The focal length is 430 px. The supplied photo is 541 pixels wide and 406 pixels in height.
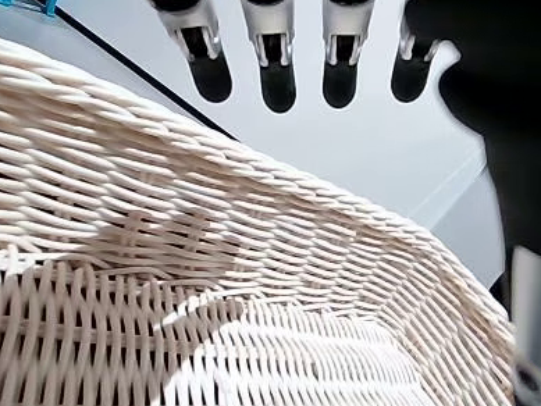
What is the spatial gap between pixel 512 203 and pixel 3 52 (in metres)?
0.145

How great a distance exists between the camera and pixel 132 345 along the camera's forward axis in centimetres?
16.5

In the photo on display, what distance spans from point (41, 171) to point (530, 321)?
15.4cm

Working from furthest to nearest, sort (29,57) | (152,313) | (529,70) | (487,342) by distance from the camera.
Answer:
(487,342), (152,313), (29,57), (529,70)

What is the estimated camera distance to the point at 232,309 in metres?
0.211

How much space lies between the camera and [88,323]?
0.526 ft

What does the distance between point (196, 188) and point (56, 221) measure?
0.055 m

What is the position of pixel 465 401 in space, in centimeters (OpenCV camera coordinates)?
(11.2, 11.4, 24.3)

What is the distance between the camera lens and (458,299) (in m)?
0.269

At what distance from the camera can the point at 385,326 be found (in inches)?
10.95

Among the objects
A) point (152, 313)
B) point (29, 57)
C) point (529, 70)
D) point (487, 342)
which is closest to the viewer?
point (529, 70)

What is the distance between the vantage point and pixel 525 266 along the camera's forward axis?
0.068m

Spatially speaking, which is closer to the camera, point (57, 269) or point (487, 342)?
point (57, 269)

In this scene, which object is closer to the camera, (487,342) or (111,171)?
(111,171)

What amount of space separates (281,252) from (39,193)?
11.4 centimetres

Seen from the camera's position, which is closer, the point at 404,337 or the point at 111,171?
the point at 111,171

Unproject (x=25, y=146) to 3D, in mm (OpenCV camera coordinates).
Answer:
(-83, -19, 152)

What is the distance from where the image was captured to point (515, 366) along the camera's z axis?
0.268ft

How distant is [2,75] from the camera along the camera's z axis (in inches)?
5.43

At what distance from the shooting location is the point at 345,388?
21.5 centimetres

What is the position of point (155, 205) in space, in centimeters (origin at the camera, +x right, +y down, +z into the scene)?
(-4.7, 0.1, 18.1)

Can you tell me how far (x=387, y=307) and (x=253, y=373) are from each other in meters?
0.123

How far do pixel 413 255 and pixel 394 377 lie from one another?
0.076 m
